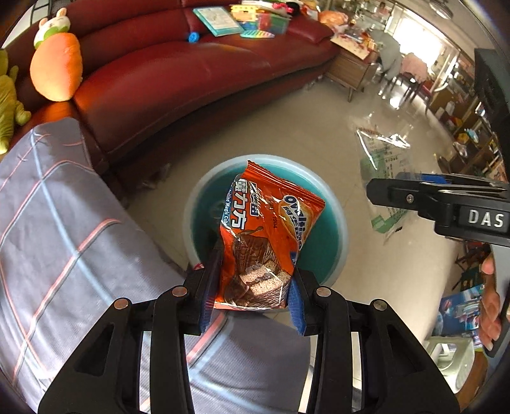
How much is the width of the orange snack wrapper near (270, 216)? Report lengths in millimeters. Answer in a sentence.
For the orange snack wrapper near (270, 216), the width is 40 millimeters.
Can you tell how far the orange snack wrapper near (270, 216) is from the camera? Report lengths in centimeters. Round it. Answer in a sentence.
The range from the camera to the orange snack wrapper near (270, 216) is 9 centimeters.
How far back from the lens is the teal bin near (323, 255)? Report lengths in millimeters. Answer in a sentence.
The distance from the camera to the teal bin near (323, 255) is 296 millimeters.
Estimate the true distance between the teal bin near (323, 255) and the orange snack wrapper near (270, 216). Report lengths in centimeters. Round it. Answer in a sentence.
The real-world distance between the teal bin near (323, 255) and the orange snack wrapper near (270, 216) is approximately 24 centimeters.
